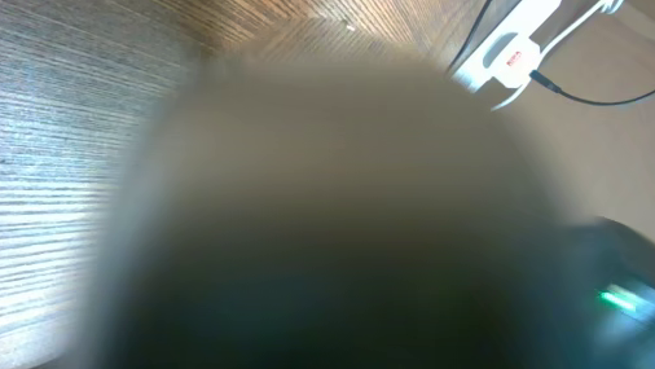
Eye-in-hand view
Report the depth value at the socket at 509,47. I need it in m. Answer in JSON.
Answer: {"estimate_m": 0.461}
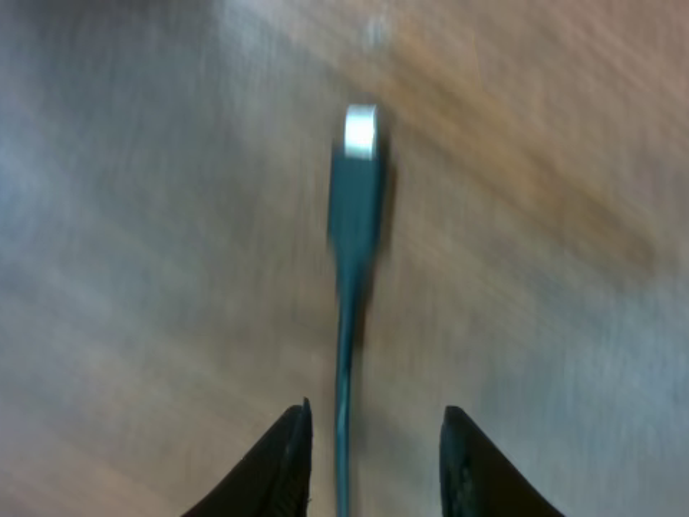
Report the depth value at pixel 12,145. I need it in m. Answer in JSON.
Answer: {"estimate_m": 0.118}
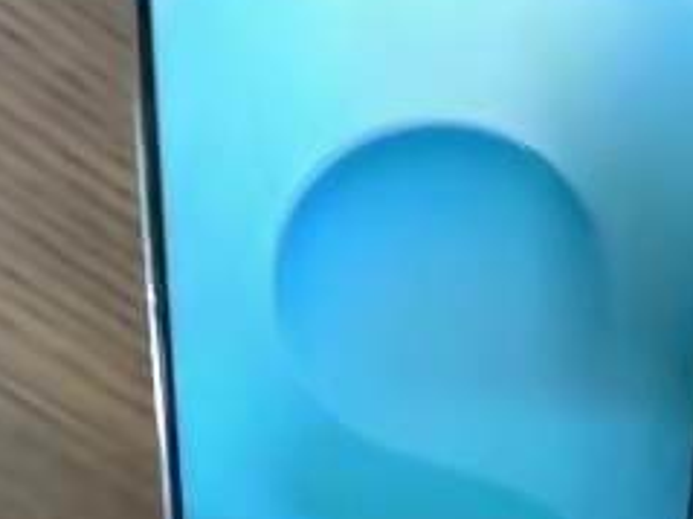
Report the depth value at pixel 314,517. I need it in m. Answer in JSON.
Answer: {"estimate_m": 0.124}
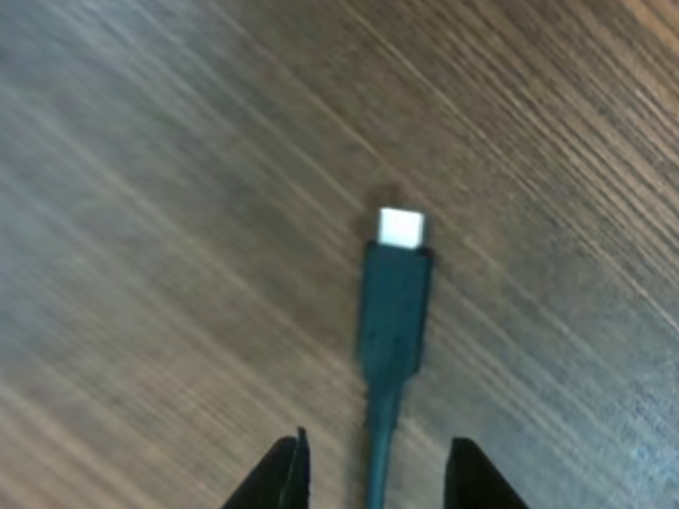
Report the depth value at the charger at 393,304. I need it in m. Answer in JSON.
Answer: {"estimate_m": 0.116}
